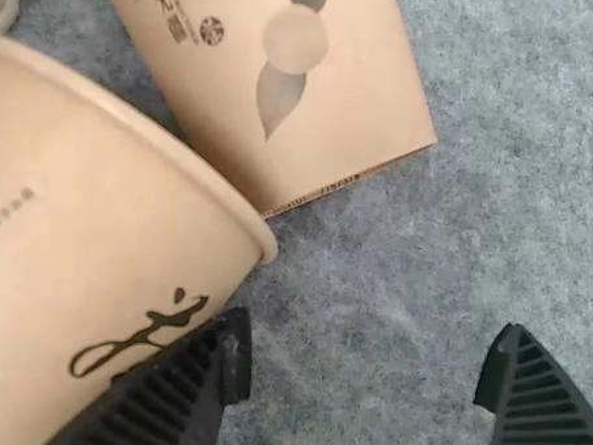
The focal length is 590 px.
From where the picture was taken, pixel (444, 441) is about 0.162 meters away.
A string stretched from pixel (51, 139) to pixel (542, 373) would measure 0.096 meters.
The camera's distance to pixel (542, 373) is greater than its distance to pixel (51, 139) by 0.022 meters.
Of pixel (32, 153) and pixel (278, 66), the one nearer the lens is pixel (32, 153).
